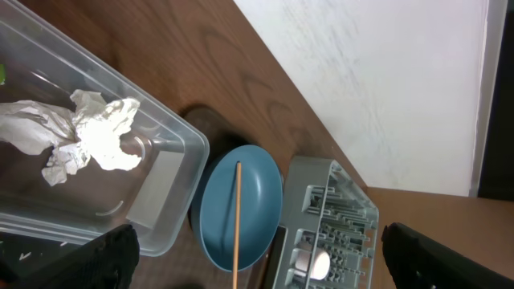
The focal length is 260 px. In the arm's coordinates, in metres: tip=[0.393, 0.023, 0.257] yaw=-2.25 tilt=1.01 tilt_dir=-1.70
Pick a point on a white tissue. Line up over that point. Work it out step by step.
White tissue: at (40, 125)
Going straight down, the gripper lands at: (42, 178)
Error right in the picture ≈ -0.010 m
Error up in the picture ≈ 0.049 m
Picture right, in the arm's axes = (cos(yaw), sin(yaw)) = (cos(-2.25), sin(-2.25)) = (-0.628, -0.778)
Picture up, in the arm's axes = (-sin(yaw), cos(yaw)) = (0.778, -0.628)
Move = error right · picture right + error up · picture up = -0.010 · (-0.628, -0.778) + 0.049 · (0.778, -0.628) = (0.044, -0.023) m
New position = tip + move = (0.393, 0.023) + (0.044, -0.023) = (0.437, 0.000) m
Distance to move = √(0.044² + (-0.023)²) = 0.050 m
Lined up already (within 0.02 m)? 0.050 ≥ 0.02, so no
